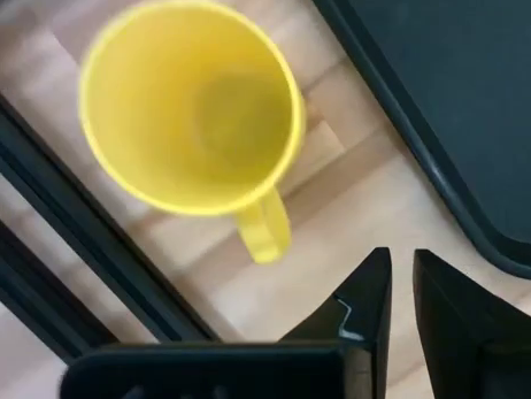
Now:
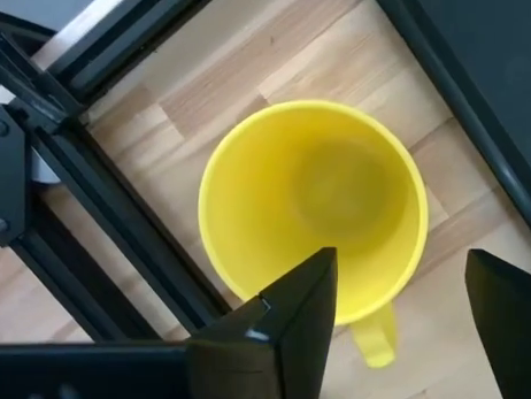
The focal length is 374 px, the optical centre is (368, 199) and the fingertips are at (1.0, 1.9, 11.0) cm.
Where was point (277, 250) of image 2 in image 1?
[186, 176]
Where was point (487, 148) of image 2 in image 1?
[374, 83]
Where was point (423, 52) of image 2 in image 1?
out of view
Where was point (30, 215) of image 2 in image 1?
out of view
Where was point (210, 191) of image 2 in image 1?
[92, 89]
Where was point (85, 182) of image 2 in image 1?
out of view
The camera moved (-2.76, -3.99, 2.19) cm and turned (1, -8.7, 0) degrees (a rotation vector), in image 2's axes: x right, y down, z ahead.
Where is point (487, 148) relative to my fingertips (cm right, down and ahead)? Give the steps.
Same point in image 1: (374, 83)
Lens distortion: small
Without the rotation = (374, 83) rotated by (-1, 8.7, 0) degrees = (431, 89)
Shift in y = 89 - 148 = -59 px
Pixels from centre = 89 - 199 = -110 px
Depth = (focal length × move down - pixels from centre × move ahead) / shift = (374 × (-3.99) - (-110) × 2.19) / (-59) = (-1492.26 - (-240.9)) / (-59) = -1251.36 / (-59) = 21.2 cm
Right of the camera = (x - centre x) × depth / focal length = (487 - 368) × 21.2 / 374 = 6.7 cm
Down from the camera = (y - centre y) × depth / focal length = (148 - 199) × 21.2 / 374 = -2.9 cm
From the fingertips = (right, down, depth) - fingertips = (6.7, -2.9, 21.2) - (1.0, 1.9, 11.0) = (5.7, -4.8, 10.2) cm
Between the fingers? no
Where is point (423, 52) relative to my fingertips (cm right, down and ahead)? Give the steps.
Same point in image 1: out of view, so can't triangulate
Depth ≈ 19.7 cm
Right of the camera = (x - centre x) × depth / focal length = (423 - 368) × 19.7 / 374 = 2.9 cm
Down from the camera = (y - centre y) × depth / focal length = (52 - 199) × 19.7 / 374 = -7.7 cm
From the fingertips = (right, down, depth) - fingertips = (2.9, -7.7, 19.7) - (1.0, 1.9, 11.0) = (1.9, -9.6, 8.7) cm
Between the fingers? no
